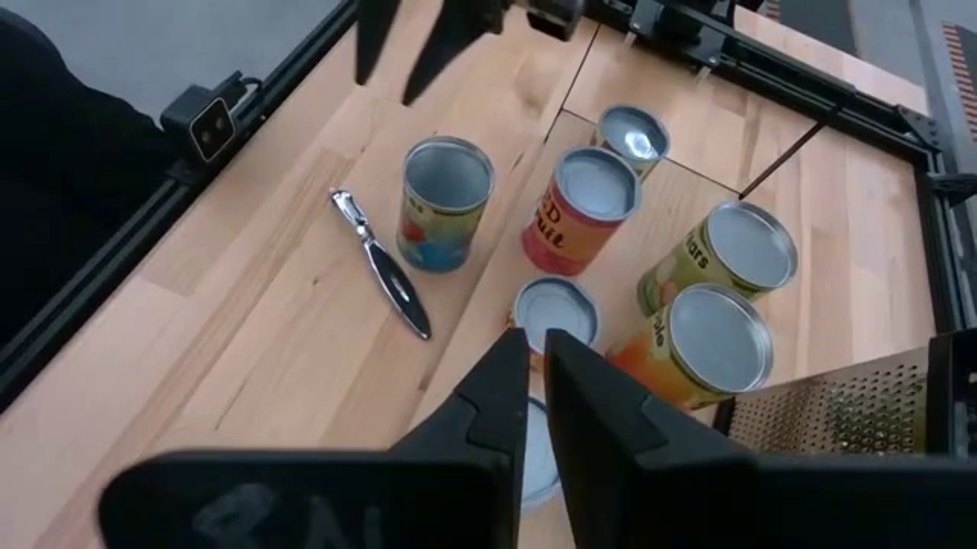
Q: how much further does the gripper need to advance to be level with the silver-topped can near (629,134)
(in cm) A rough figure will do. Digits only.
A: 34
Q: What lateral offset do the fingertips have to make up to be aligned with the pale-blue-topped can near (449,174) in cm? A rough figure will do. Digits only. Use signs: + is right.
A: -4
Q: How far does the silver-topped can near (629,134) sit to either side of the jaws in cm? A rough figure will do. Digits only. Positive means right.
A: 11
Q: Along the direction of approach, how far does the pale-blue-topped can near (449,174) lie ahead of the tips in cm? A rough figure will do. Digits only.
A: 26
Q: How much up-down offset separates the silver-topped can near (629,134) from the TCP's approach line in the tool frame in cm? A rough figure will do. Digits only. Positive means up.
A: 2
